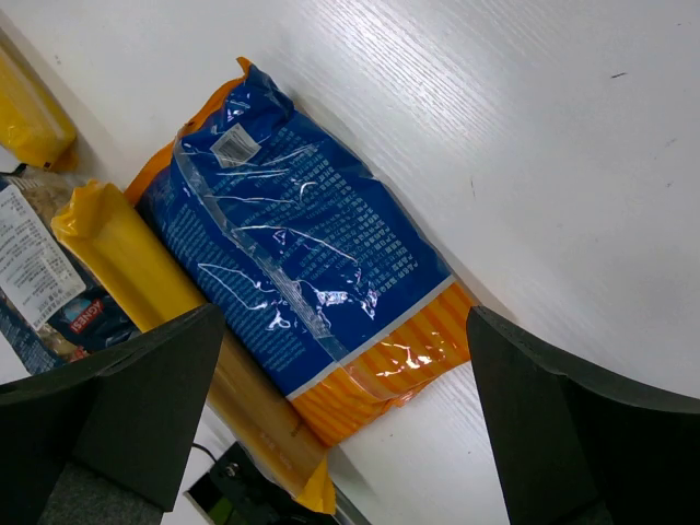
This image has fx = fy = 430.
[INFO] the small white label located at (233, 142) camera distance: 28 cm
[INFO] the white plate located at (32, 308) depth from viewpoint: not in the image
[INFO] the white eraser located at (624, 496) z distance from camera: not visible
